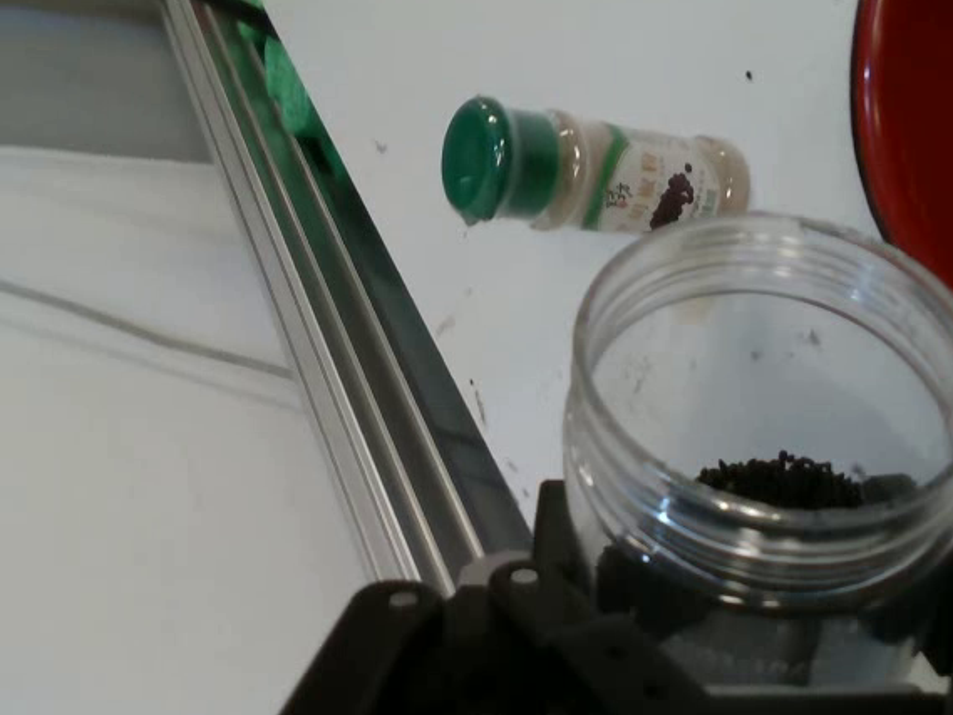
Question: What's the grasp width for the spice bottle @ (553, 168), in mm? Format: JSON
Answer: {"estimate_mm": 34}

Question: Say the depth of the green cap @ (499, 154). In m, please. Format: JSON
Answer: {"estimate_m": 0.299}

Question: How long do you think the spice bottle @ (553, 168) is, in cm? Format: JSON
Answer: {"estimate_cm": 10.8}

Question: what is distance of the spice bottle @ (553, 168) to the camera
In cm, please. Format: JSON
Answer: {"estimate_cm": 30.9}

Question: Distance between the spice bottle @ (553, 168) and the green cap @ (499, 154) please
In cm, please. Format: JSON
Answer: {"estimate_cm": 1.9}

